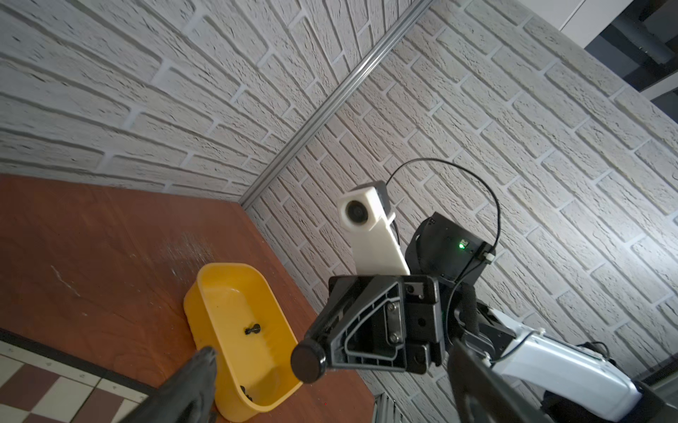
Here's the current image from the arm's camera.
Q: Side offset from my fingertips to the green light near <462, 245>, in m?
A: right: 0.132
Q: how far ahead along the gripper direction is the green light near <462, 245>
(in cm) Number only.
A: 14.1
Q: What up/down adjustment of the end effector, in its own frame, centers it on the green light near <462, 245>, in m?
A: down: 0.041
